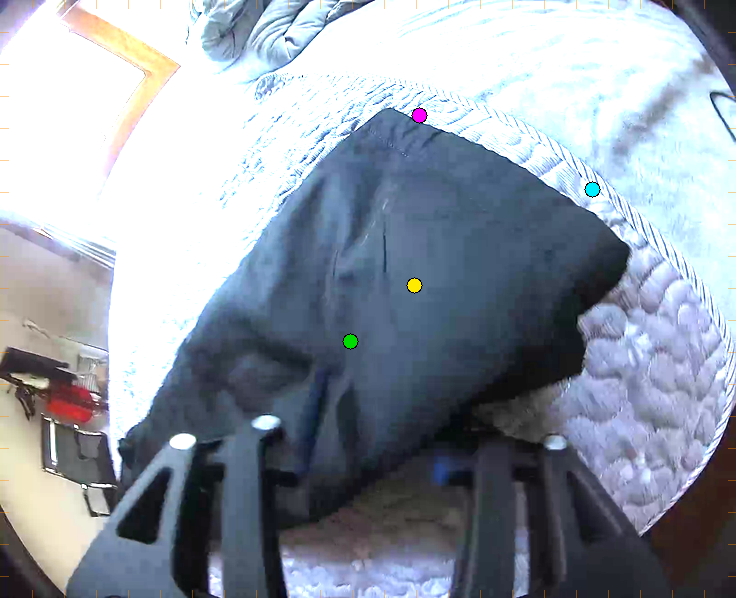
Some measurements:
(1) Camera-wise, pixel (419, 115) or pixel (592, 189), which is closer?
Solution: Pixel (592, 189).
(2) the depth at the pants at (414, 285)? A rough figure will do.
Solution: About 0.12 metres.
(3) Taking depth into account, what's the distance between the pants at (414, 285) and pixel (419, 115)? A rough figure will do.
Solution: About 0.17 metres apart.
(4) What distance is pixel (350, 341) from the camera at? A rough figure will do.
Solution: Pixel (350, 341) sits about 0.14 metres away.
